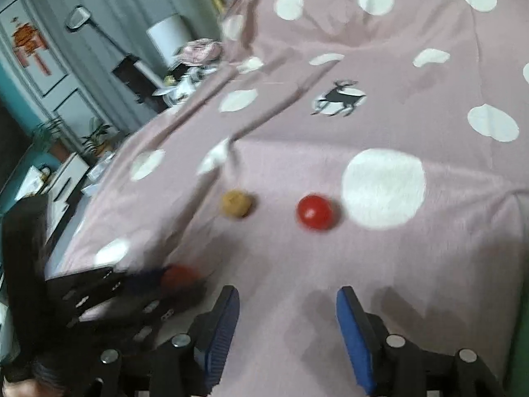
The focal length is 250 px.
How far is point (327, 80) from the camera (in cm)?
34.3
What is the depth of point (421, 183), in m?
0.170
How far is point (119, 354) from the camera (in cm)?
6.4
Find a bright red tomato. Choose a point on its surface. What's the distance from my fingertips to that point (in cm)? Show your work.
Where the fingertips would meet: at (292, 298), depth ≈ 12.9 cm
Bright red tomato: at (314, 211), depth ≈ 18.7 cm
Forward = object depth - fingertip depth = 18.7 - 12.9 = 5.8 cm
Right of the fingertips ≈ 1.7 cm
Down from the fingertips ≈ -5.0 cm
Straight-line distance = sqrt(forward^2 + right^2 + down^2) = sqrt(5.8^2 + 1.7^2 + (-5.0)^2) = 7.8 cm
